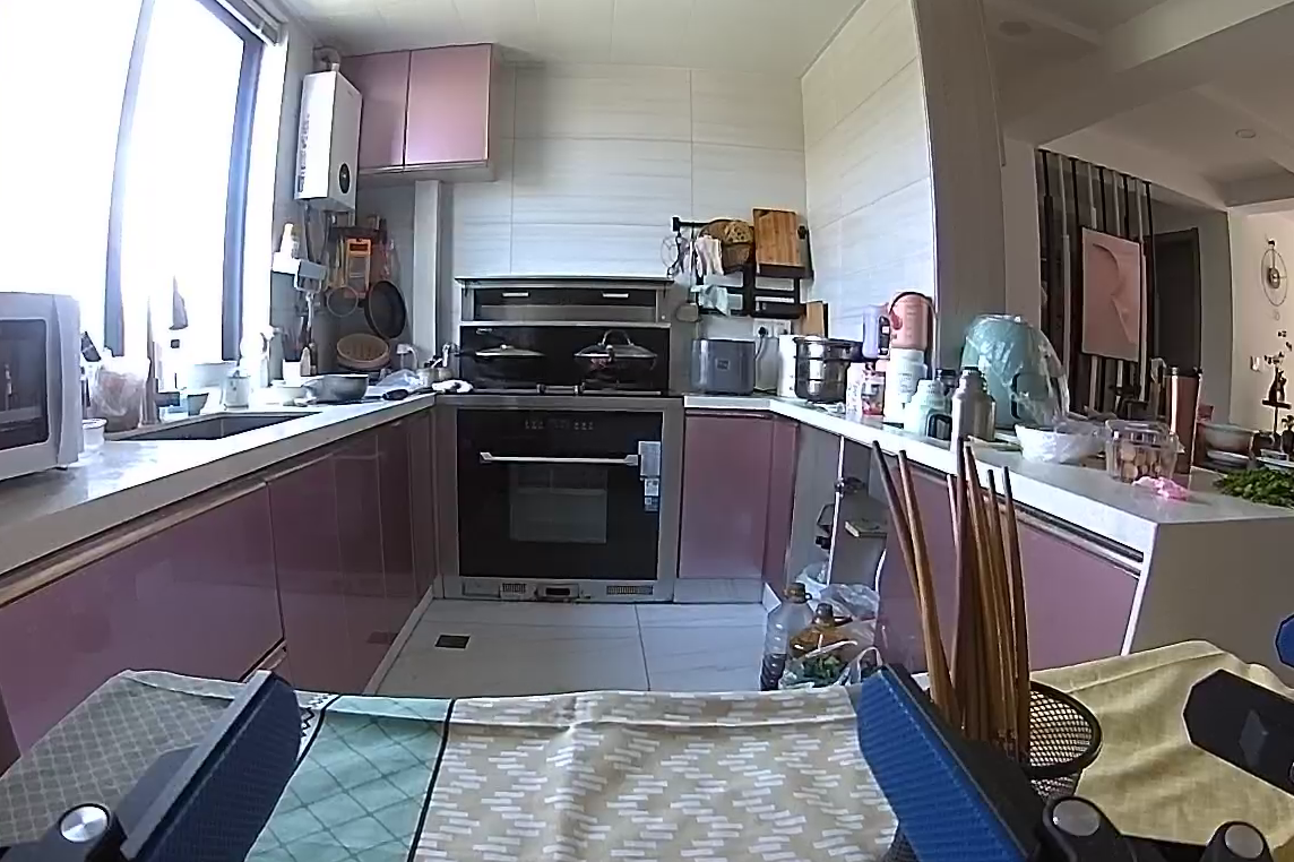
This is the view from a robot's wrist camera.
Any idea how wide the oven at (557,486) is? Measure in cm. About 87.3 cm across.
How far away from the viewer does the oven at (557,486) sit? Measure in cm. It's 257.3 cm away.
